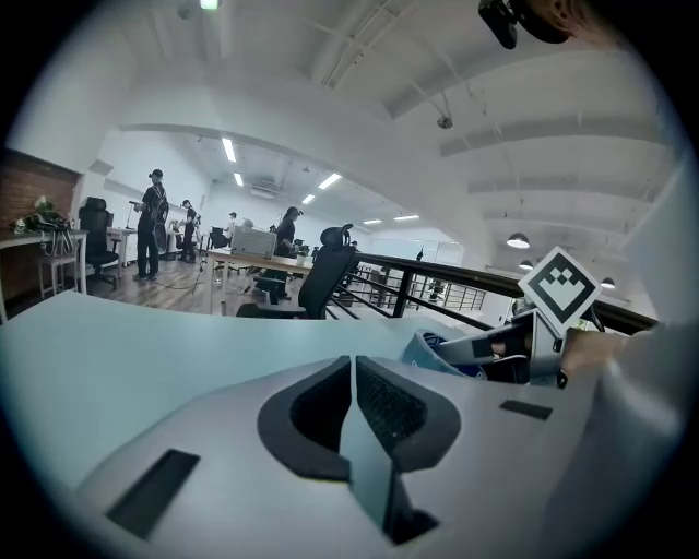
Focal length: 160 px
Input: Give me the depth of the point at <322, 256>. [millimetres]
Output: 1196 mm
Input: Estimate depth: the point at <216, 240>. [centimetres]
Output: 286.6 cm
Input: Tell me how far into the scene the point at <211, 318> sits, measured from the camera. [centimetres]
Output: 28.2 cm
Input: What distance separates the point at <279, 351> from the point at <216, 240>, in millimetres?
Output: 3834 mm
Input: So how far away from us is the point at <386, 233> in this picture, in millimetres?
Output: 5346 mm
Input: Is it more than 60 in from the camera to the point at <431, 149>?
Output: yes
